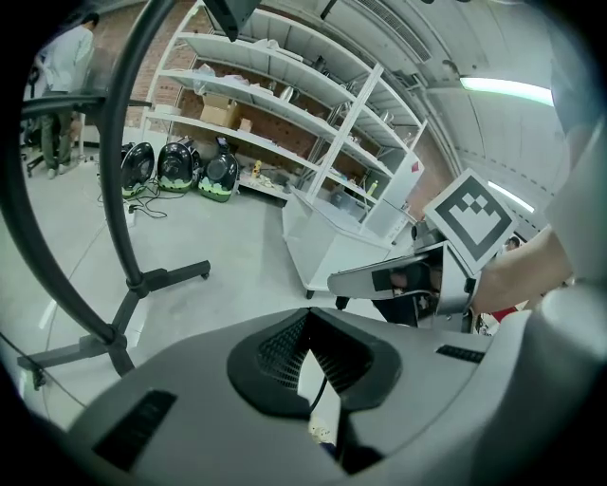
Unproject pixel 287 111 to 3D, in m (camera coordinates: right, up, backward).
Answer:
(-0.198, 1.331, -1.177)

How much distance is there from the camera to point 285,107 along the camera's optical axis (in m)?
1.055

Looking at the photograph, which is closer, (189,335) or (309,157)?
(189,335)

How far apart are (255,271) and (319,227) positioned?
17.03 inches

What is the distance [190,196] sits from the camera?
1.014m

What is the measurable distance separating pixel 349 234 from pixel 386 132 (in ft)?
5.844

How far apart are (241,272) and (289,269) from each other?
315mm

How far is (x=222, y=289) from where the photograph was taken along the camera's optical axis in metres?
0.588

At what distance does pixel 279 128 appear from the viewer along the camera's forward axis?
1640 millimetres

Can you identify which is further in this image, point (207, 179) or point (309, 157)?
point (309, 157)

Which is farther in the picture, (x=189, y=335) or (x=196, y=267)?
(x=196, y=267)

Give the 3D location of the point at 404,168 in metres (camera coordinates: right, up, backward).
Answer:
(1.445, 1.070, -1.758)

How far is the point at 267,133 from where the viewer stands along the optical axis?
1.639 m

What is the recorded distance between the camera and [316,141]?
1824 mm

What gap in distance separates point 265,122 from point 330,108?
0.920 m

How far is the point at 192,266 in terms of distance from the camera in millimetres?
474

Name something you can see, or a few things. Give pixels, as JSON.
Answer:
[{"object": "person", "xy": [66, 66]}, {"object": "cable", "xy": [320, 394]}]

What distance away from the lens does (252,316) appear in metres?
0.559
